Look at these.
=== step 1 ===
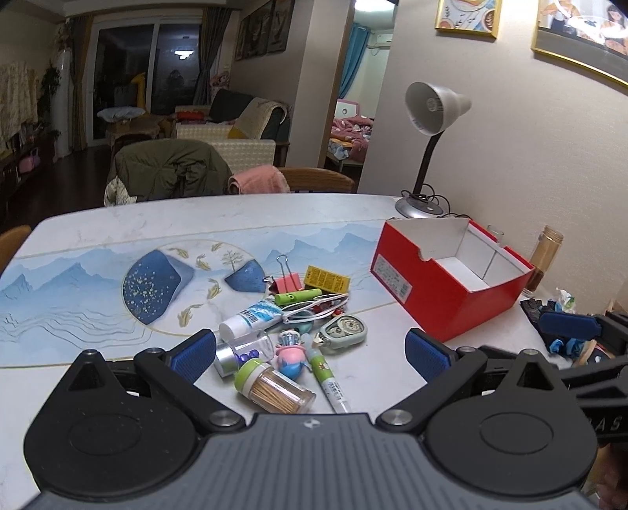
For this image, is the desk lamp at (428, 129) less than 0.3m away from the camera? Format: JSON {"estimate": false}
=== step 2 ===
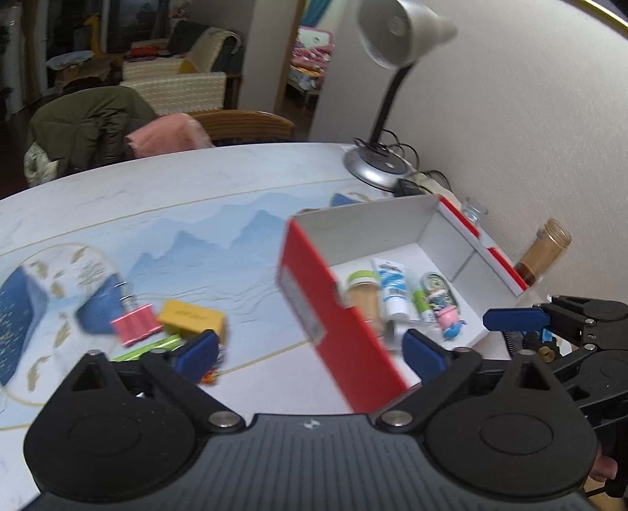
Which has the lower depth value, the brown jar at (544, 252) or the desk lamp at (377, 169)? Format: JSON {"estimate": "brown jar"}
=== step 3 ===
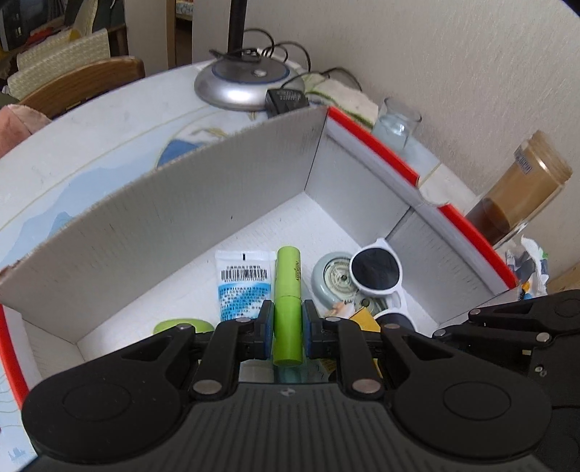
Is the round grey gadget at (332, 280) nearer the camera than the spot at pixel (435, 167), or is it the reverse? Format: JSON {"estimate": "round grey gadget at (332, 280)"}
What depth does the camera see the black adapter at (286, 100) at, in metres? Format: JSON {"estimate_m": 0.325}
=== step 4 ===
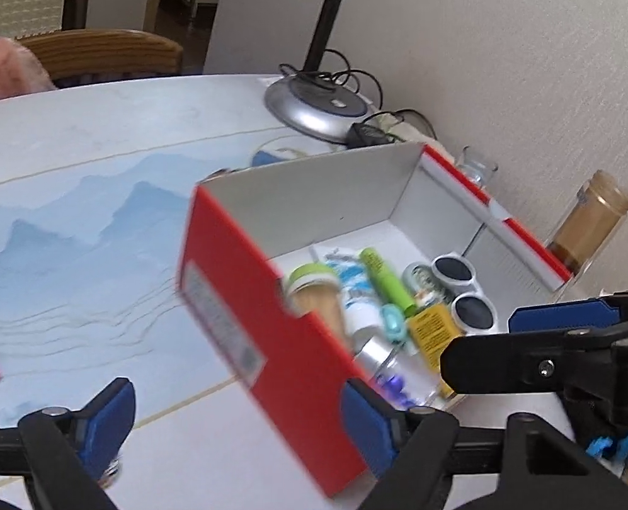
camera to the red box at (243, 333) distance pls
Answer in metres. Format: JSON {"estimate_m": 0.318}
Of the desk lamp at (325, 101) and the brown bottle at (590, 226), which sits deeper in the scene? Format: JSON {"estimate": "desk lamp"}
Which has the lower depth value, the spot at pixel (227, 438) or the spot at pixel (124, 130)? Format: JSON {"estimate": "spot at pixel (227, 438)"}
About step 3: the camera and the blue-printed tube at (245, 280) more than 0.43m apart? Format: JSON {"estimate": false}
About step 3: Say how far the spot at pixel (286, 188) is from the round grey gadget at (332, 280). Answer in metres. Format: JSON {"estimate_m": 0.098}
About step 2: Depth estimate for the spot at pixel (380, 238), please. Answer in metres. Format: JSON {"estimate_m": 0.446}
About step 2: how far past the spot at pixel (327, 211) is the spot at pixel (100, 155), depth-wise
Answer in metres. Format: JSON {"estimate_m": 0.562}
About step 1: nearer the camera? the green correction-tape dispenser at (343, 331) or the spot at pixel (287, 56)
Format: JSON {"estimate": "green correction-tape dispenser at (343, 331)"}
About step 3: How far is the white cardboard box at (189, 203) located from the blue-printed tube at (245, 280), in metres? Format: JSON {"estimate_m": 0.075}
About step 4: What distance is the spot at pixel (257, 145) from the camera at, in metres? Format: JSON {"estimate_m": 0.596}
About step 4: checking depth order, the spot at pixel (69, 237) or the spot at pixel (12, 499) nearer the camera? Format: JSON {"estimate": "spot at pixel (12, 499)"}
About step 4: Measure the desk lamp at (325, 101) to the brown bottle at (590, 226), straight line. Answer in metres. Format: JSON {"estimate_m": 0.418}
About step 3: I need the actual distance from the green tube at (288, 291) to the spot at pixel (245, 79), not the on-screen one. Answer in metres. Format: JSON {"estimate_m": 0.348}
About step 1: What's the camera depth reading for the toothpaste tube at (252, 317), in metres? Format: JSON {"estimate_m": 0.383}
